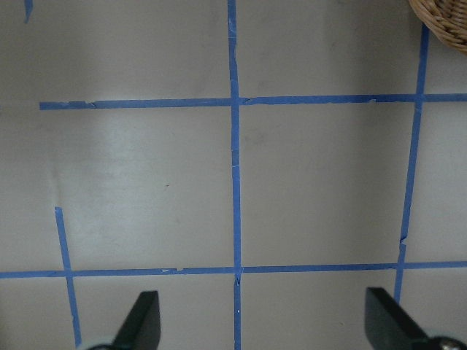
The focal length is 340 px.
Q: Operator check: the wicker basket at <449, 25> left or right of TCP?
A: Right, that's it.
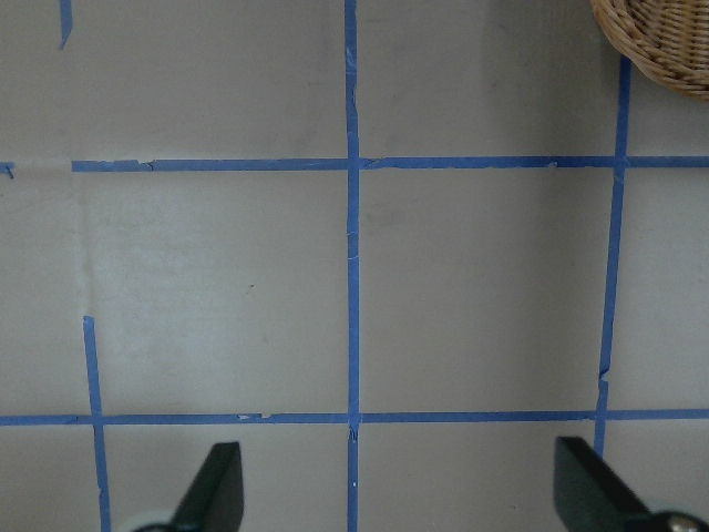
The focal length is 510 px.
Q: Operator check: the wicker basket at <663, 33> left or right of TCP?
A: Right, that's it.
